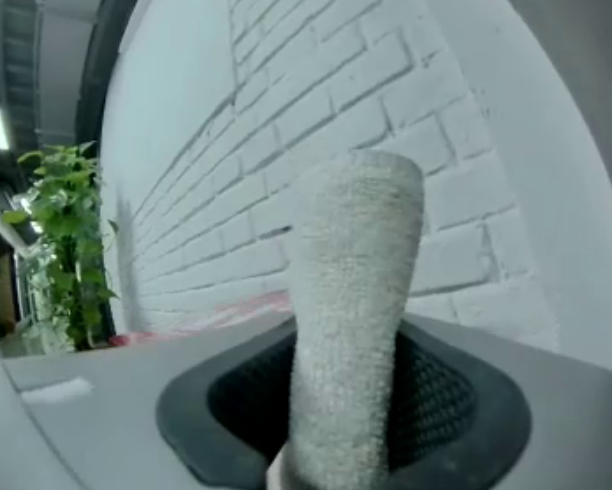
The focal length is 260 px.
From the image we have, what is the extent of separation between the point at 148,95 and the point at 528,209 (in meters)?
1.377

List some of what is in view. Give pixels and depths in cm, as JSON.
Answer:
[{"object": "cloth", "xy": [352, 267], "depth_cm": 8.5}]

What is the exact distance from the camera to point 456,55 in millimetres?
191

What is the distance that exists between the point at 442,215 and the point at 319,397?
228 mm

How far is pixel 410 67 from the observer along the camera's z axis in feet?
0.791

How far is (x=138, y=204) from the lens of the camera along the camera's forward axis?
3.758ft

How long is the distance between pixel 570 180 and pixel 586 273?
7.8 cm

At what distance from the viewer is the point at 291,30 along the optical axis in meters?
0.368

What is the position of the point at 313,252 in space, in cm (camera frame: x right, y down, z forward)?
(0.2, 0.2, 8.8)

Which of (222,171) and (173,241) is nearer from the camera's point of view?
(222,171)

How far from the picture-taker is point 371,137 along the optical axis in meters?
0.295

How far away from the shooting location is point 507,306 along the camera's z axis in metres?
0.220

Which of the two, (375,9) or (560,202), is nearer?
(560,202)

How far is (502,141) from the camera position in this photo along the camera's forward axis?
0.183m

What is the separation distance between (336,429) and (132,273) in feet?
5.236

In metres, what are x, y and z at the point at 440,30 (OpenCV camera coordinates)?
(0.142, -0.230, 0.203)

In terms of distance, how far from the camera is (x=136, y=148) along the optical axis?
1.150 m

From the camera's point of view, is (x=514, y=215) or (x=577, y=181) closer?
(x=577, y=181)
